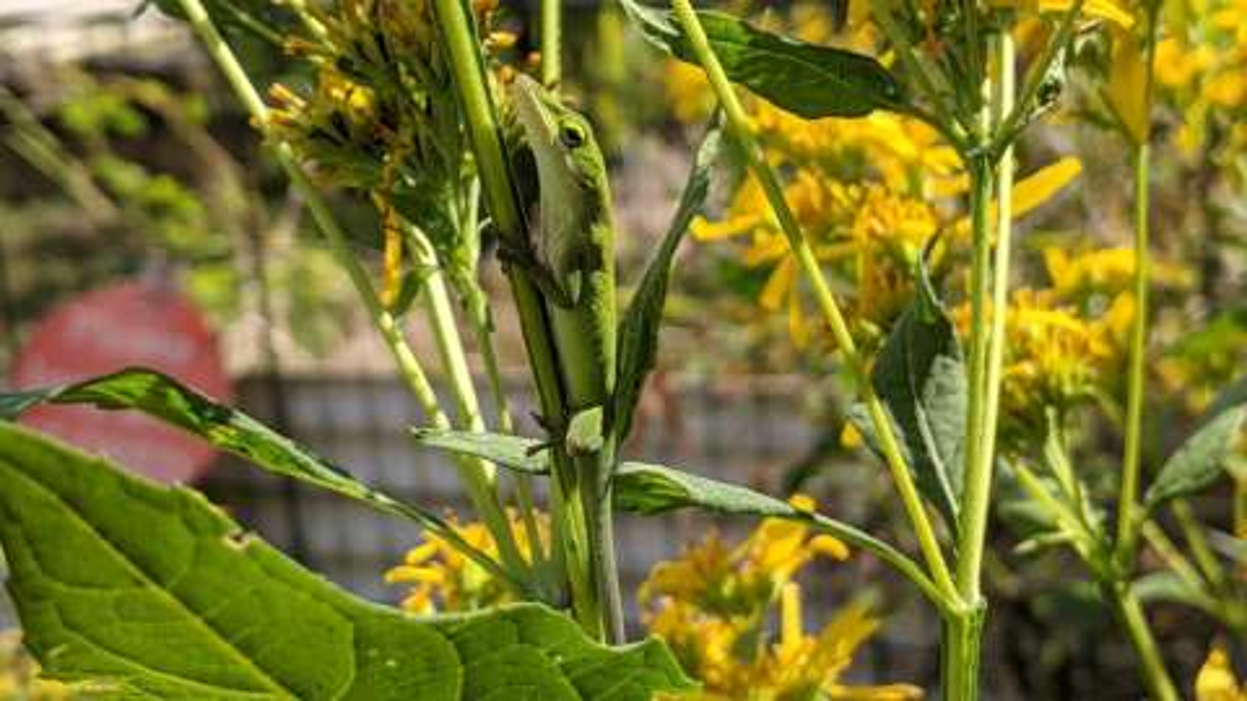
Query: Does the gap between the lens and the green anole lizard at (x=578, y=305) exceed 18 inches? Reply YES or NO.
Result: YES.
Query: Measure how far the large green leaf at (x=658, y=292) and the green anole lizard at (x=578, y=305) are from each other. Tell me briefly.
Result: Around 1.3 inches, point to point.
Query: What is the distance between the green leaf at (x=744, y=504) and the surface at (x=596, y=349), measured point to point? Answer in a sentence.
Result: My estimate is 2.5 inches.
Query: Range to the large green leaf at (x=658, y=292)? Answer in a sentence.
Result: The large green leaf at (x=658, y=292) sits about 23.6 inches away.
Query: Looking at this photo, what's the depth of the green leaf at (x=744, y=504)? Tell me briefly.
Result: Depth: 24.4 inches.
